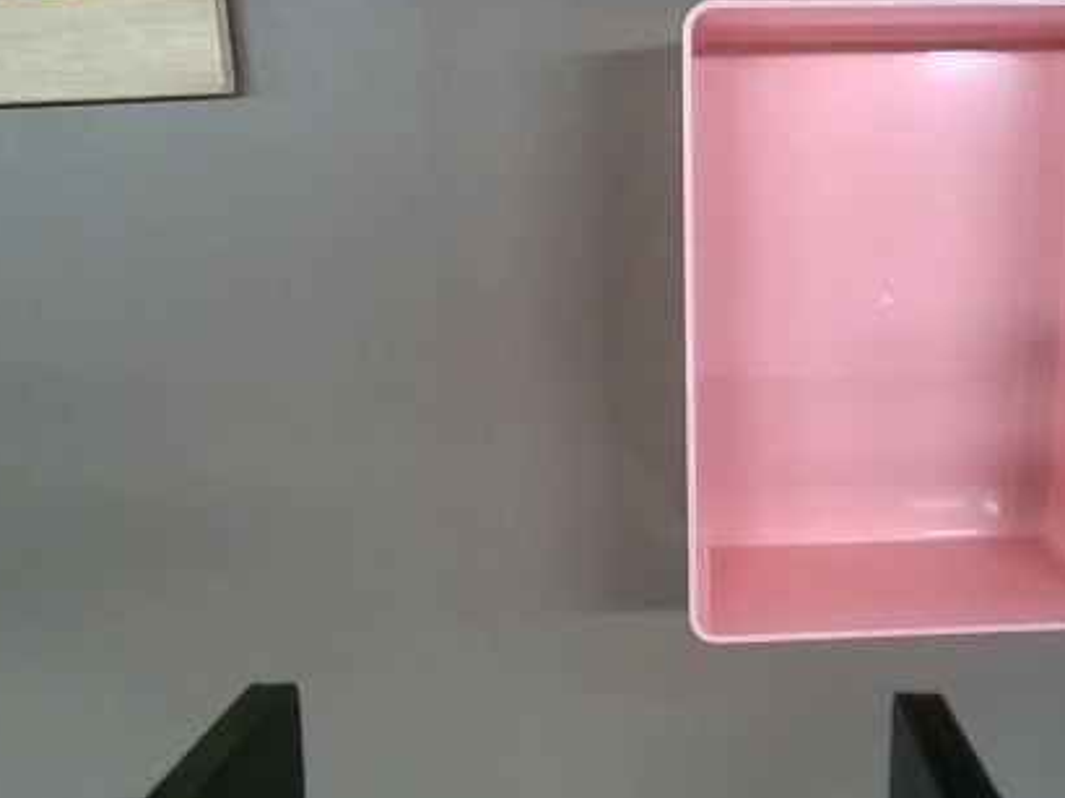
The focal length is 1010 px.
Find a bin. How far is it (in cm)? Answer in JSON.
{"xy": [939, 323], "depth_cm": 59.7}
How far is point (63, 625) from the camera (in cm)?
61.2
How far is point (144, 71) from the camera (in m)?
0.540
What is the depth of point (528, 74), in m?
0.557
